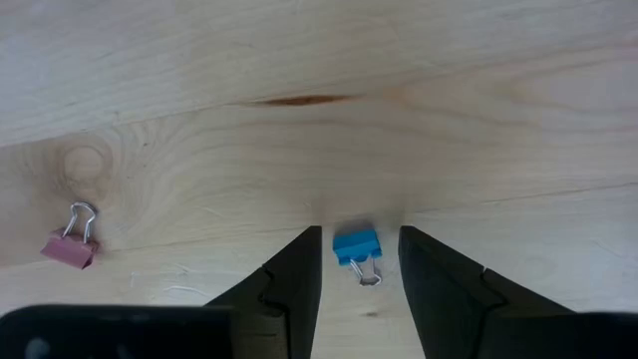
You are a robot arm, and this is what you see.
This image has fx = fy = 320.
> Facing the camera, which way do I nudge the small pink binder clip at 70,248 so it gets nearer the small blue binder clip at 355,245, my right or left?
Left.
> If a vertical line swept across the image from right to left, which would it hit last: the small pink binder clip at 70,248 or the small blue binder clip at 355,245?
The small pink binder clip.
